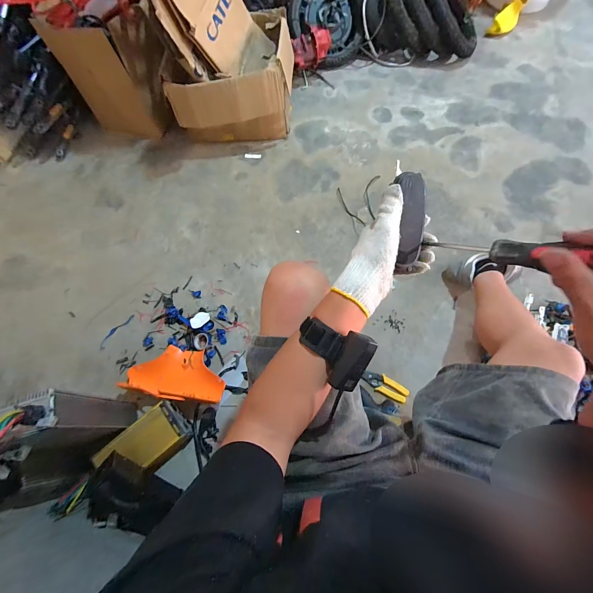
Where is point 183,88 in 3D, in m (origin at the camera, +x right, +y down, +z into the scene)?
(-0.399, -0.735, 1.020)

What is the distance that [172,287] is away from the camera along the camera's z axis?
1.00 meters

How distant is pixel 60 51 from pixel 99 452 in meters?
1.35

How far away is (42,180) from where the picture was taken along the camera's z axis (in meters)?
1.20

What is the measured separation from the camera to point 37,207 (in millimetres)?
1117

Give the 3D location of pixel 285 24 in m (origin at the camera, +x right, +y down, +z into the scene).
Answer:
(-0.044, -1.068, 1.133)

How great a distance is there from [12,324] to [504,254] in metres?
1.37

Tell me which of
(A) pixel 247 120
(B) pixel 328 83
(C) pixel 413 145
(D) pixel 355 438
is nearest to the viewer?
(D) pixel 355 438

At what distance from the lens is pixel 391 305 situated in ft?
3.09

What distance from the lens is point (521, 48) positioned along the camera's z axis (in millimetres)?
1518

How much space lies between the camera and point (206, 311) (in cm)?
95.0

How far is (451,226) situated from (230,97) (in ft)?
3.06

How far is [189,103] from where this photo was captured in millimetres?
1061

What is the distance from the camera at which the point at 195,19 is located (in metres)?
0.94

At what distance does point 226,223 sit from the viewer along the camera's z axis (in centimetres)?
107.6

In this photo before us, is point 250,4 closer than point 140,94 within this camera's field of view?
No

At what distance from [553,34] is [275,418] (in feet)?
8.08

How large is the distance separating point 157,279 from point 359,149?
973 mm

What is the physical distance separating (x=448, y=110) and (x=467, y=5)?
640 millimetres

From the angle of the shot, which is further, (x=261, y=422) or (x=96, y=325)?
(x=96, y=325)

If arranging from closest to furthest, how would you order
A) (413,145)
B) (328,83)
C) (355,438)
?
(355,438)
(413,145)
(328,83)

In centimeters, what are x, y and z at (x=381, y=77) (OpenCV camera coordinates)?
(42.7, -110.1, 144.9)

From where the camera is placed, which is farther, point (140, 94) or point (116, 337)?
point (140, 94)
